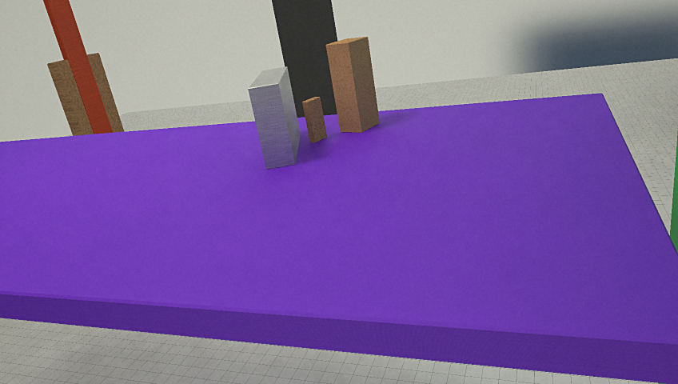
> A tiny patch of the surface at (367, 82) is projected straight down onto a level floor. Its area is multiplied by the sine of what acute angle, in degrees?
about 0 deg
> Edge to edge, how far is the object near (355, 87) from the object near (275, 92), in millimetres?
about 61 mm
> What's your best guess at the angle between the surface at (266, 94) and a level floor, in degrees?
about 90 deg
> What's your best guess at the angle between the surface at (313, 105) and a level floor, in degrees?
about 89 deg
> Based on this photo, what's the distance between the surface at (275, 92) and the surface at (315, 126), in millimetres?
about 121 mm
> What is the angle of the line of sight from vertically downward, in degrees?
about 69 deg
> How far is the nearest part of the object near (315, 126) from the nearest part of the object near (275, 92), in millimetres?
about 16 mm
